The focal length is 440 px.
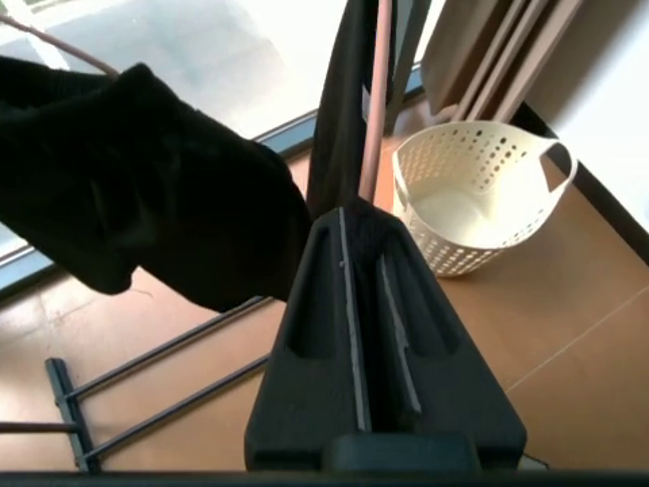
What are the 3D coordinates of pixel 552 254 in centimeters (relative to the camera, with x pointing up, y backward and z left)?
(-3.6, -139.0, -72.6)

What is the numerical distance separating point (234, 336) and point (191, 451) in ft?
1.05

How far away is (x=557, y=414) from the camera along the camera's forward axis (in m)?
1.19

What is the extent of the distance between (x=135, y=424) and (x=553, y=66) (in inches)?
63.43

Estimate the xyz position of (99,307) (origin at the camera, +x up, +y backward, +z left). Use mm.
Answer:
(-194, -1313, 680)

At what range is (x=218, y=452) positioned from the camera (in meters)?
1.16

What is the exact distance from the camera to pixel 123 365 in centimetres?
123.1

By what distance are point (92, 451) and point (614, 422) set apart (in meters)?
1.41

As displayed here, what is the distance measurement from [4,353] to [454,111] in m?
1.63

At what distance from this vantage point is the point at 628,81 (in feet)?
3.90

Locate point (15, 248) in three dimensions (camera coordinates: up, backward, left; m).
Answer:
(-0.014, -1.331, 0.950)

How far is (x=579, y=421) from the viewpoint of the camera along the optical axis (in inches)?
46.59

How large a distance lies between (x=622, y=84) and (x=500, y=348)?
0.81m

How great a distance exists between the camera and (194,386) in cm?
122.4

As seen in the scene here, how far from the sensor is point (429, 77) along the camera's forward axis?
144.7 cm

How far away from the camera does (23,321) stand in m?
1.30

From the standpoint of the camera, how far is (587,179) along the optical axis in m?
1.43

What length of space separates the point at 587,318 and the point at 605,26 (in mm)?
817
